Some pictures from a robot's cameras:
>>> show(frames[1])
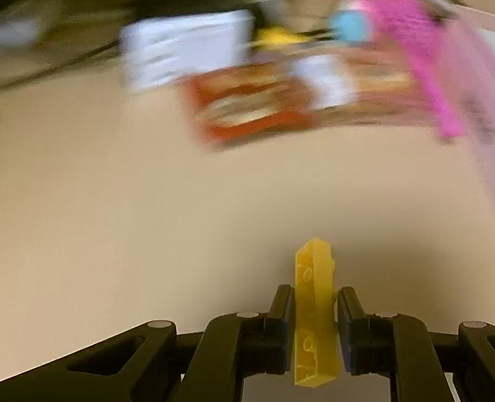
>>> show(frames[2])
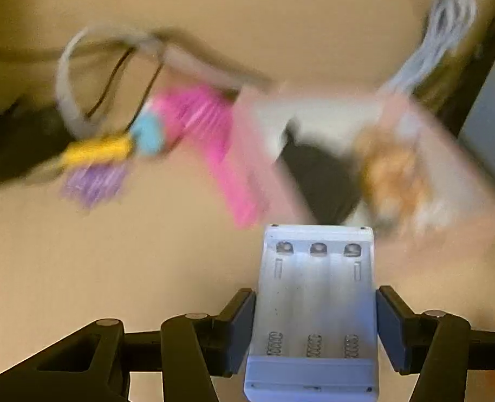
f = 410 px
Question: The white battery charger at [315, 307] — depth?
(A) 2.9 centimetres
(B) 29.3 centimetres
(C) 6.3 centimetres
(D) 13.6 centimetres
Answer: D

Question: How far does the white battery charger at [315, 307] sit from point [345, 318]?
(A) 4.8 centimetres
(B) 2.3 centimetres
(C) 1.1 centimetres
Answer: C

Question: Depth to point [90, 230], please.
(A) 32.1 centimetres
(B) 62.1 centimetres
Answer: A

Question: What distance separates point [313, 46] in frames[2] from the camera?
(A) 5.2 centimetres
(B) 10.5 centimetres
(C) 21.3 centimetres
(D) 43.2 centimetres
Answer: D

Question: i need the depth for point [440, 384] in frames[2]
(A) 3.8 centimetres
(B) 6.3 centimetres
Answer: B

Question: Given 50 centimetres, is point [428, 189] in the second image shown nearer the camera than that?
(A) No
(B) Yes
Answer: B

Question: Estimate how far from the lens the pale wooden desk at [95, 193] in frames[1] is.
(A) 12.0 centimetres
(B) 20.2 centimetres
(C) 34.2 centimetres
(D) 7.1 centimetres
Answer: B

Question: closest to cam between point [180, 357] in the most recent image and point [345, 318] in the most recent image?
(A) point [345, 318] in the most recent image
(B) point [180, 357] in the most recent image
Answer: B

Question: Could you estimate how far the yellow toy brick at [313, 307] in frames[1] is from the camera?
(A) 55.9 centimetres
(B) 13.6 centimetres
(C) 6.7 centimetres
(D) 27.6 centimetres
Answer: B

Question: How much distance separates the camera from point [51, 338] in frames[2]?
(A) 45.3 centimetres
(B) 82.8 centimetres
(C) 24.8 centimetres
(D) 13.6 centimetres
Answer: C

